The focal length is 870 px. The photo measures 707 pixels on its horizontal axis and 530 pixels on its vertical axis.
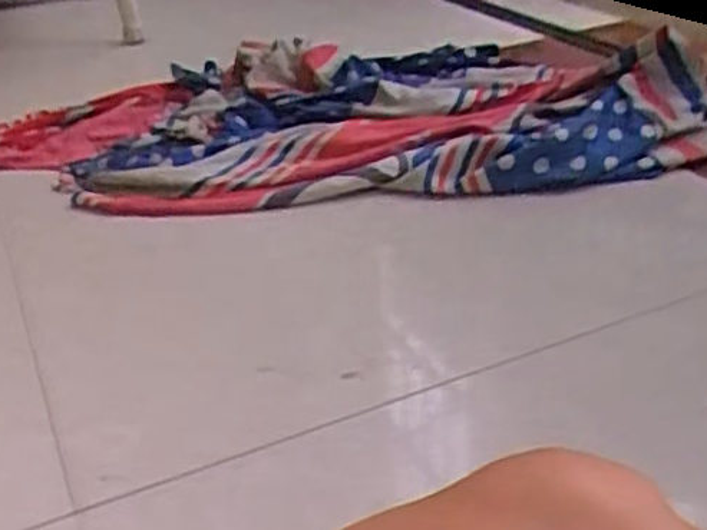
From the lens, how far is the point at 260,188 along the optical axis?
1.056 m

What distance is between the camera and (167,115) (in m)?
1.163

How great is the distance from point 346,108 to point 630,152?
363mm

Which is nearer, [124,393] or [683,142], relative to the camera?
[124,393]

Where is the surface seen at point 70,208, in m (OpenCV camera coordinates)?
(-0.353, -0.071, 1.078)

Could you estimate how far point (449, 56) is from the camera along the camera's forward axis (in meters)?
1.450

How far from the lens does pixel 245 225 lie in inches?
41.13

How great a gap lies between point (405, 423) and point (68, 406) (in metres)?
0.299

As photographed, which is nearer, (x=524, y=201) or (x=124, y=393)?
(x=124, y=393)

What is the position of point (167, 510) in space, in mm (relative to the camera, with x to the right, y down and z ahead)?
(-138, 182, 642)

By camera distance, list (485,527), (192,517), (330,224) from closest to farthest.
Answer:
(485,527), (192,517), (330,224)

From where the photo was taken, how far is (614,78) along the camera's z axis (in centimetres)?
118.4

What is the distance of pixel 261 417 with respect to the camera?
0.722m

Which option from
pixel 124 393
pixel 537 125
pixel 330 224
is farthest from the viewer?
pixel 537 125

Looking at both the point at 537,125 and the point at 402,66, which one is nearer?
the point at 537,125

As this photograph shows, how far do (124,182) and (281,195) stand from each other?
0.636 feet

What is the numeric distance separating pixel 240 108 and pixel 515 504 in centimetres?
98.8

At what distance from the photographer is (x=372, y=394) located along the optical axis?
2.429ft

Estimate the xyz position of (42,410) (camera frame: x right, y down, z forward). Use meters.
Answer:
(-0.280, 0.131, 0.776)

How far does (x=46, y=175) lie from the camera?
1.116m

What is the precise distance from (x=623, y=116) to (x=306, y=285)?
540 mm

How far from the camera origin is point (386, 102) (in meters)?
1.115

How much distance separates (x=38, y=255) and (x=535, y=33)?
3.275ft
